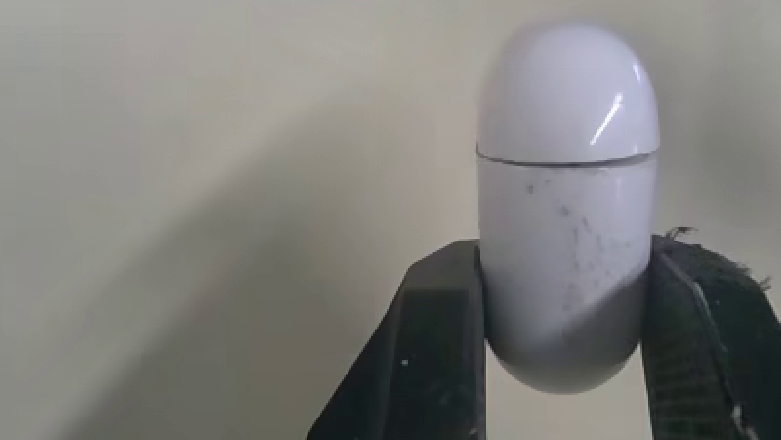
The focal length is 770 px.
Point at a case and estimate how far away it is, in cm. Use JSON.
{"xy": [565, 198], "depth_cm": 8.0}
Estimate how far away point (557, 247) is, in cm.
8.1
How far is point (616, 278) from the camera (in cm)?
8.2
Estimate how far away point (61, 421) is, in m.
0.122
